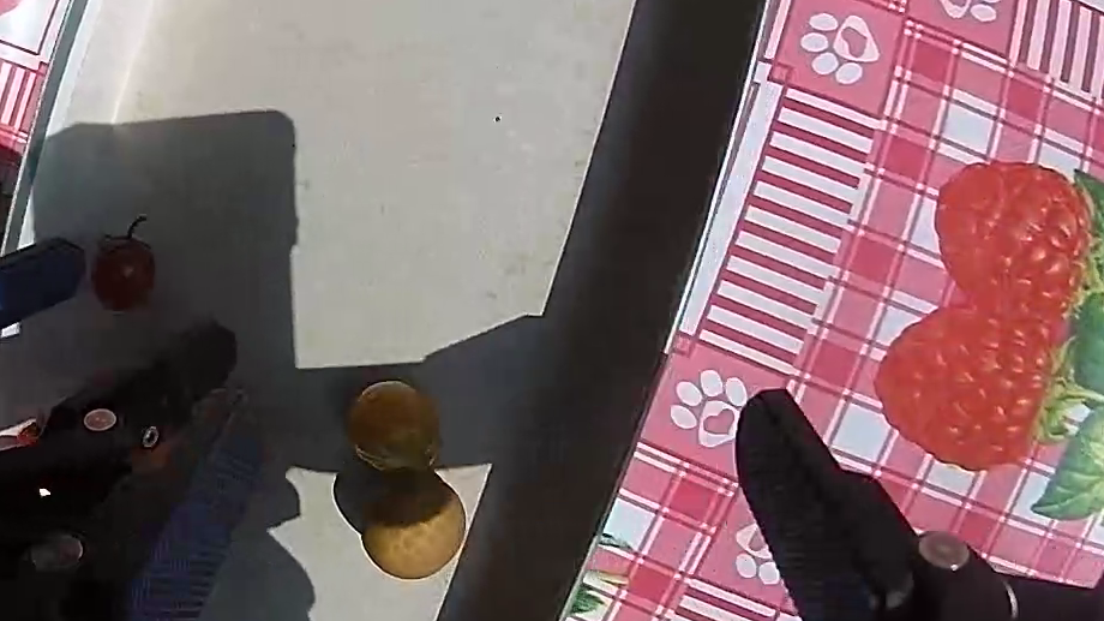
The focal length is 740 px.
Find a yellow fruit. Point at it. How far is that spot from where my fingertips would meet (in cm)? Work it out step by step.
Where the fingertips would meet: at (504, 409), depth: about 12.9 cm
Yellow fruit: at (393, 419), depth: about 17.7 cm
Forward = object depth - fingertip depth = 17.7 - 12.9 = 4.8 cm
Right of the fingertips: about -2.7 cm
Down from the fingertips: about 1.6 cm
Straight-line distance = sqrt(forward^2 + right^2 + down^2) = sqrt(4.8^2 + (-2.7)^2 + 1.6^2) = 5.7 cm
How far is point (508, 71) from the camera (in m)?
0.20
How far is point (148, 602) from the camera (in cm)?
7.0
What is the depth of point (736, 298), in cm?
17.4
